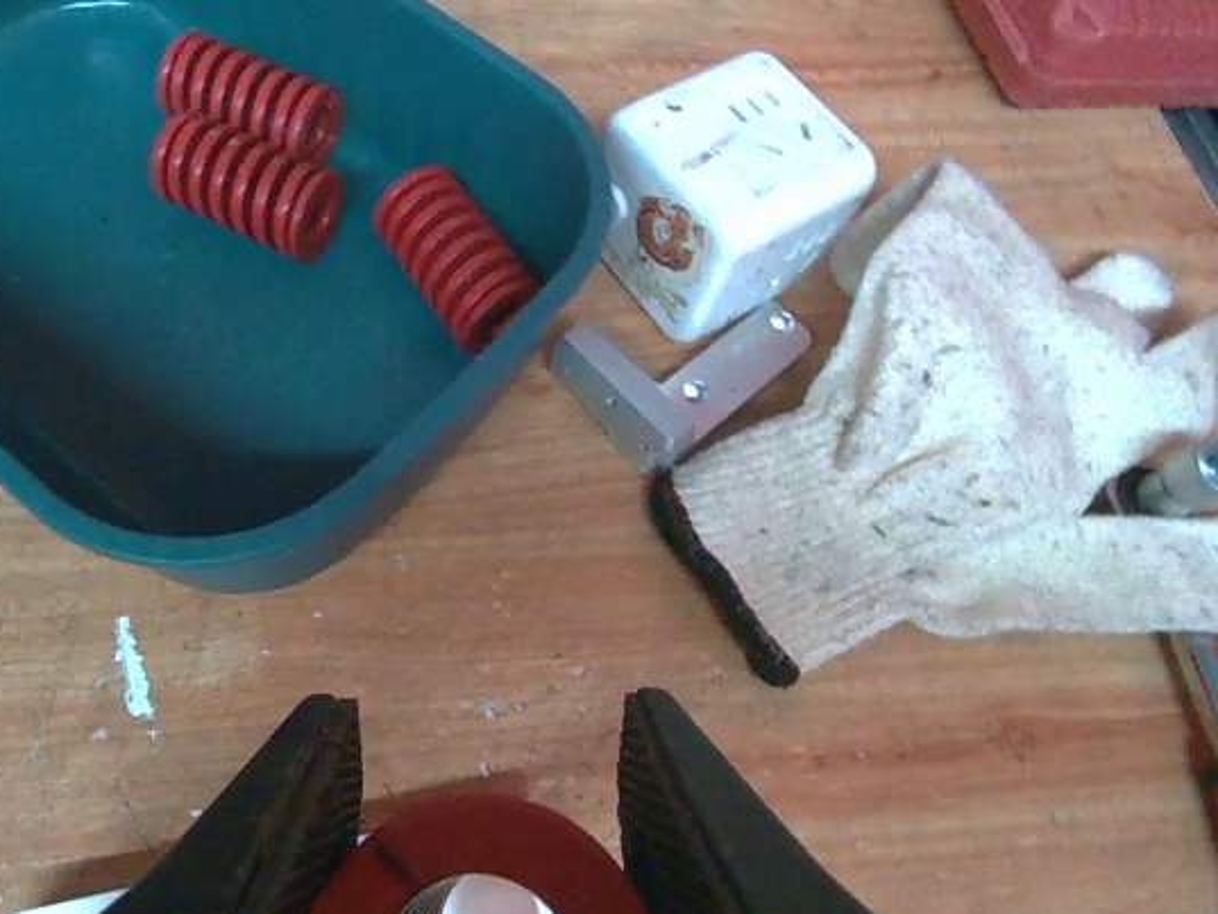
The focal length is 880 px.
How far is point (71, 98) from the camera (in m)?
0.30
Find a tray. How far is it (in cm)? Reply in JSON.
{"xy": [207, 407], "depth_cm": 25.2}
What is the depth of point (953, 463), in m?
0.23
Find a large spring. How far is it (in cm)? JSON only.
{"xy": [212, 168], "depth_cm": 26.0}
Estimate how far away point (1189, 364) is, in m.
0.25
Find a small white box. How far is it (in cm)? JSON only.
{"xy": [736, 168], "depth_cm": 23.6}
